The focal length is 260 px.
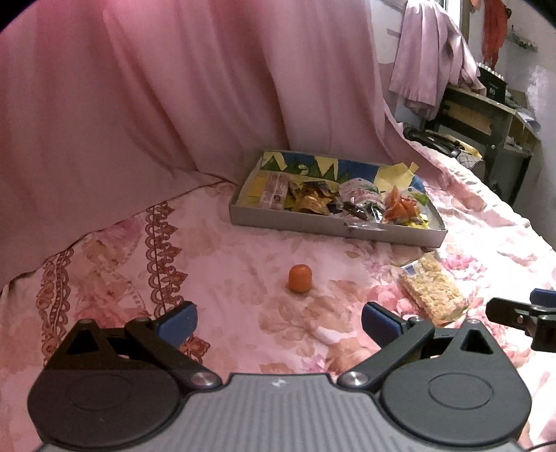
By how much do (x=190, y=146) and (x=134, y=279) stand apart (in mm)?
308

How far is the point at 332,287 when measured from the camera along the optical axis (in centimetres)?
31.8

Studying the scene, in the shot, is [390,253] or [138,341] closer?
[138,341]

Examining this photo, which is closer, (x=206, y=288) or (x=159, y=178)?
(x=206, y=288)

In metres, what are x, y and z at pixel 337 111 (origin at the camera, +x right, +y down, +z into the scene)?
(0.139, -0.317, 0.552)

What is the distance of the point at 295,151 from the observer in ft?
1.89

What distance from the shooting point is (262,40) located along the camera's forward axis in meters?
0.39

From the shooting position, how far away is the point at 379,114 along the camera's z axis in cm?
53.3

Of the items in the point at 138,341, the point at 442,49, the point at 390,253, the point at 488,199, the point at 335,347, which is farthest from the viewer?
the point at 442,49

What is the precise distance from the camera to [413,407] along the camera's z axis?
0.138 feet

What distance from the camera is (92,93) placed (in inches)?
12.83

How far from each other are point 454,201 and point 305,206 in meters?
0.38

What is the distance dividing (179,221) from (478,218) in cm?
62.5

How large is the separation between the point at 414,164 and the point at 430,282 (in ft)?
1.09

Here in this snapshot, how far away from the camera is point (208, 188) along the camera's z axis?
1.564ft

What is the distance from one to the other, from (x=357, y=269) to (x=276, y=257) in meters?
0.11

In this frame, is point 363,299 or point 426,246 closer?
point 363,299

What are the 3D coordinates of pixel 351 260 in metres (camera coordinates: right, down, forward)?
(0.103, 0.026, 0.358)

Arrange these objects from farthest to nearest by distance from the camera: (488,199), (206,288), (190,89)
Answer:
(488,199) > (190,89) > (206,288)

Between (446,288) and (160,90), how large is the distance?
0.57 m

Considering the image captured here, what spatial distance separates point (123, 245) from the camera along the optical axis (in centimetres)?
33.2

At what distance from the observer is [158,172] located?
1.569 feet

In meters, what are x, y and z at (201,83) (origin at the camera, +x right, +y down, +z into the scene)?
(-0.155, -0.316, 0.423)
